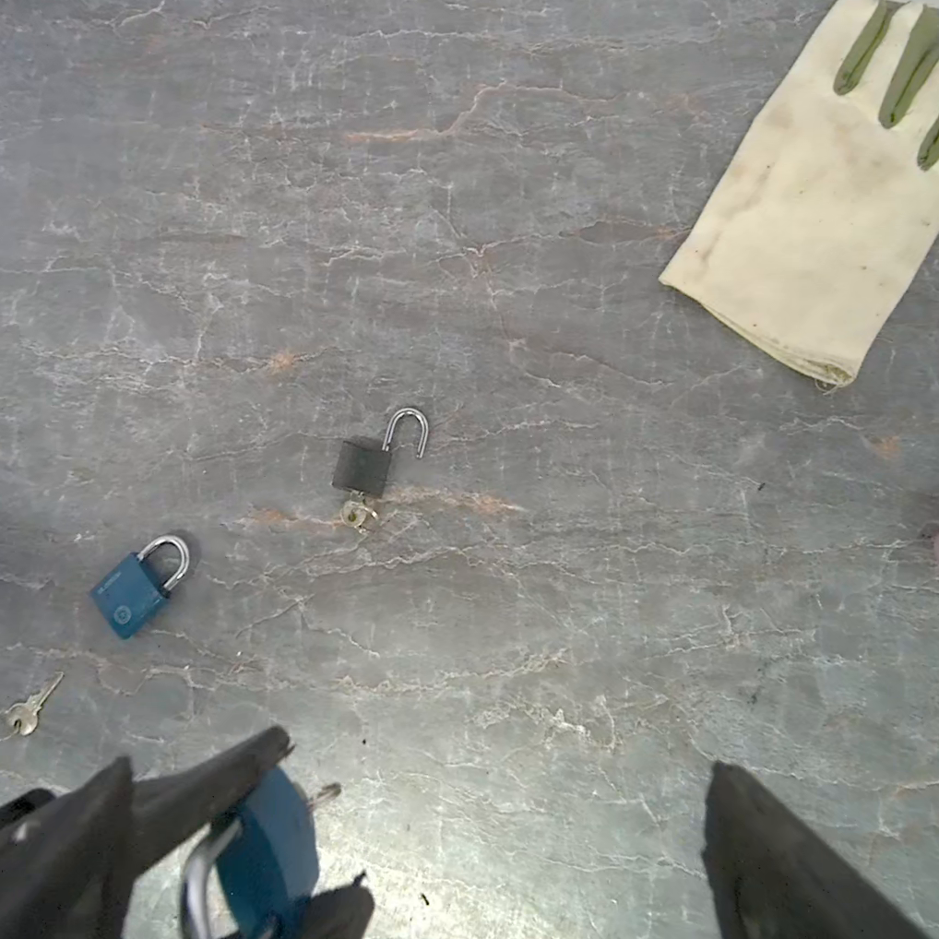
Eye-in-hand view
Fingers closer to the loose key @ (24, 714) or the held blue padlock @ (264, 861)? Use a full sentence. Checking the held blue padlock @ (264, 861) against the loose key @ (24, 714), the one nearer my gripper is the held blue padlock.
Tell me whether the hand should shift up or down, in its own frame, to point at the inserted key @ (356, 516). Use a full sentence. For pointing at the inserted key @ (356, 516), the required vertical shift in the gripper's frame is down.
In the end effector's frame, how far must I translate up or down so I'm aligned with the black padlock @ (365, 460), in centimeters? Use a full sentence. The TCP, moving up or down in the gripper's own frame to center on the black padlock @ (365, 460), needs to go 9.5 centimeters down.
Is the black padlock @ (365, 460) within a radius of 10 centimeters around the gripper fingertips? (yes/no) no
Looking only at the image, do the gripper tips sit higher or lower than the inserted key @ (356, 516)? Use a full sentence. In the image, the gripper tips appear lower than the inserted key @ (356, 516).
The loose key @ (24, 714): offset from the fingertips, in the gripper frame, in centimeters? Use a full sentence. Measured from the fingertips in the gripper's own frame, the loose key @ (24, 714) lies 24.6 centimeters left, 23.0 centimeters down and 21.9 centimeters forward.
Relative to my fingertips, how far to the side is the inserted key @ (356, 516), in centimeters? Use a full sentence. The arm's lateral step to align the jaws with the inserted key @ (356, 516) is 3.6 centimeters left.
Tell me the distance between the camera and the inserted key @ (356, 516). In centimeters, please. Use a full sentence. The camera sees the inserted key @ (356, 516) at a depth of 39.2 centimeters.
